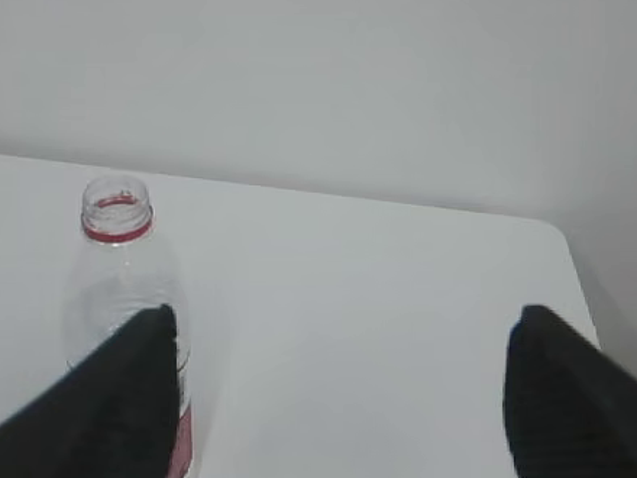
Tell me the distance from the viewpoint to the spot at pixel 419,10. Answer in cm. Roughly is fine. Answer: 59 cm
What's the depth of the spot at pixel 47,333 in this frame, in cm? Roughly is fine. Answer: 56 cm
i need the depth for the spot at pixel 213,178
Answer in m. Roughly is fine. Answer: 0.74 m
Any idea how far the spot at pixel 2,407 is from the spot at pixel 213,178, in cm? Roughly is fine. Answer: 31 cm
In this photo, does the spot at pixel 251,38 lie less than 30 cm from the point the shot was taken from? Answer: no
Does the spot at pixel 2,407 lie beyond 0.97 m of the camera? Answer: no
